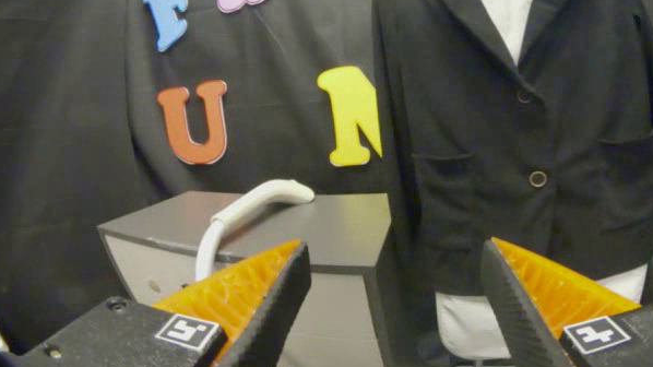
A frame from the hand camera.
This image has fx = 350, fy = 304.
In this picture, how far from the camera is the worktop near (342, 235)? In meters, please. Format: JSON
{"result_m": 0.546}
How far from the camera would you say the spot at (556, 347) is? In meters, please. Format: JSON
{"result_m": 0.069}
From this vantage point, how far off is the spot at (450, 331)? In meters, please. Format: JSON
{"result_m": 0.531}
